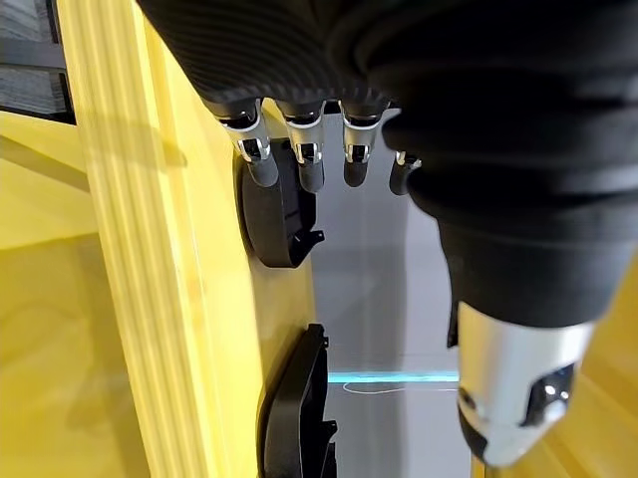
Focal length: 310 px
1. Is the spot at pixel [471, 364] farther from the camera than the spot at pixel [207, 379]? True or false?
False.
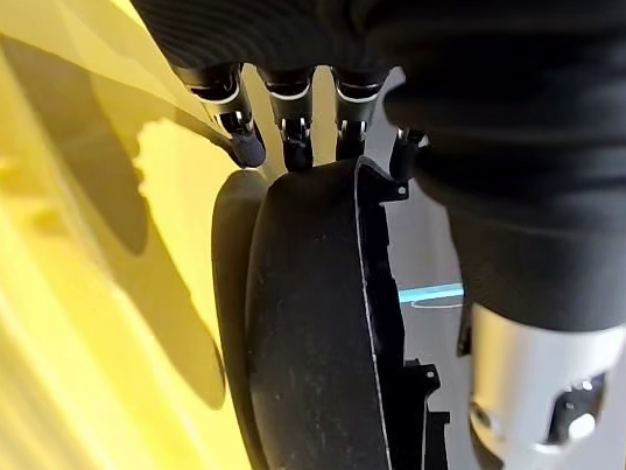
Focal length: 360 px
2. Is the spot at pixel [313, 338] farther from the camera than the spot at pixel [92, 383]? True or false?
True.
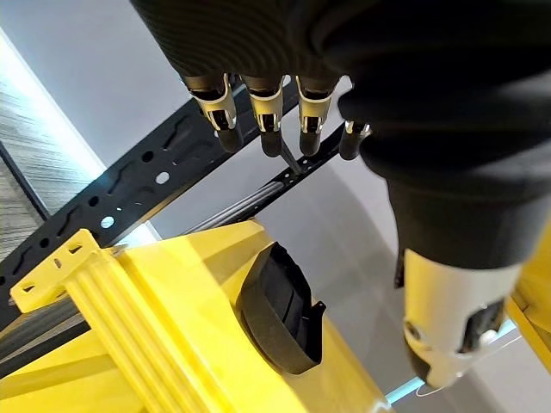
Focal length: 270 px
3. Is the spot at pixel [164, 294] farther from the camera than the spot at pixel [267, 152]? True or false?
True.
